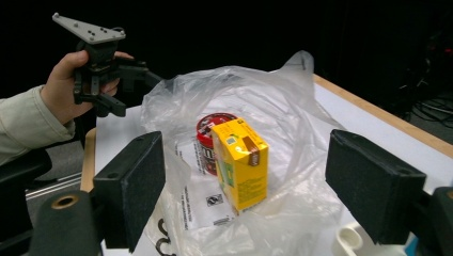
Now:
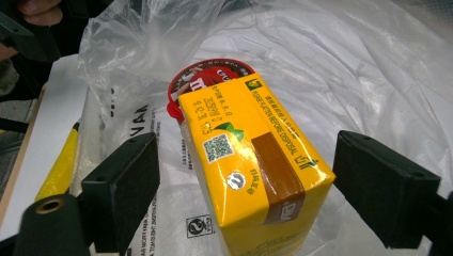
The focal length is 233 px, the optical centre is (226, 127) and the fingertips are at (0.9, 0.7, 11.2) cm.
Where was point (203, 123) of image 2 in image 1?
[224, 134]
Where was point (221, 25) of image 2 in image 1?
[217, 94]
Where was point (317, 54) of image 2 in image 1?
[268, 106]
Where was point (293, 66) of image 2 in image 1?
[257, 114]
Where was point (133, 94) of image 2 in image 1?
[165, 134]
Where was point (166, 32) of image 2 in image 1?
[191, 99]
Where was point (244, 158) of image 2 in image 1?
[240, 143]
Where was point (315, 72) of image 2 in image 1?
[269, 116]
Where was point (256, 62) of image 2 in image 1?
[237, 113]
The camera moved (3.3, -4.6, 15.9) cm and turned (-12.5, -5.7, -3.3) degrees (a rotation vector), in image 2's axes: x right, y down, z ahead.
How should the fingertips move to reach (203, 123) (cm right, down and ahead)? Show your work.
In image 1: (224, 134)
Lens distortion: small
With the camera's turn undone = (224, 134) rotated by (12.5, 5.7, 3.3) degrees = (249, 83)
Shift in x = 249 - 203 = 46 px
Pixels from centre = 249 - 226 = 23 px
Depth = (focal length * move right - pixels from centre * move ahead) / shift = (233 * 3.3 - 23 * 15.9) / 46 = (768.9 - 365.7) / 46 = 403.2 / 46 = 8.8 cm
Right of the camera = (x - centre x) * depth / focal length = (203 - 226) * 8.8 / 233 = -0.9 cm
Down from the camera = (y - centre y) * depth / focal length = (123 - 127) * 8.8 / 233 = -0.2 cm
From the fingertips = (right, down, depth) - fingertips = (-0.9, -0.2, 8.8) - (0.9, 0.7, 11.2) = (-1.8, -0.9, -2.4) cm
Would the fingertips close on that exact spot? maybe
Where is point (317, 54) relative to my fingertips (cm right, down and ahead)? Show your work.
In image 1: (268, 106)
Lens distortion: small, but the parallax is too slight for a reliable depth
Estimated depth ~ 19.7 cm
Right of the camera = (x - centre x) * depth / focal length = (317 - 226) * 19.7 / 233 = 7.7 cm
Down from the camera = (y - centre y) * depth / focal length = (54 - 127) * 19.7 / 233 = -6.2 cm
From the fingertips = (right, down, depth) - fingertips = (7.7, -6.2, 19.7) - (0.9, 0.7, 11.2) = (6.8, -6.9, 8.5) cm
Would the fingertips close on that exact spot? no
